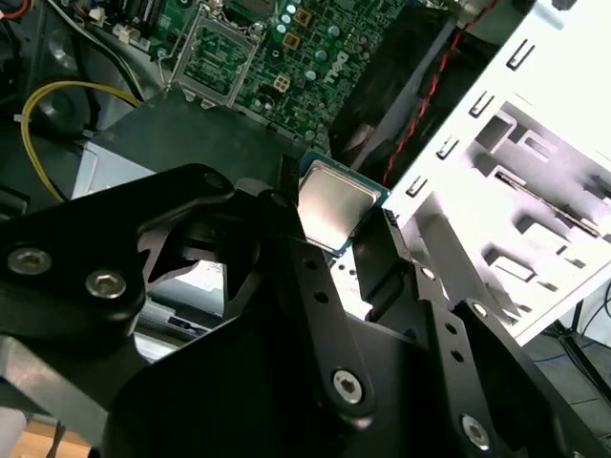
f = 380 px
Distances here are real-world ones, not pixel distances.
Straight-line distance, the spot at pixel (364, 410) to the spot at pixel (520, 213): 381 millimetres.
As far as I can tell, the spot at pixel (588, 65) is 306 millimetres from the camera.
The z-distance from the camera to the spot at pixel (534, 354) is 1775 millimetres.
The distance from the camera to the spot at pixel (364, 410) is 61 millimetres.
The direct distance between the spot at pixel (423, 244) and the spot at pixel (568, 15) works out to 277 millimetres.
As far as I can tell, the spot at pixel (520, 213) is 377 millimetres from the camera.
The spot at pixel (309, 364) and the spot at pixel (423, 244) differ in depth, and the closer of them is the spot at pixel (309, 364).
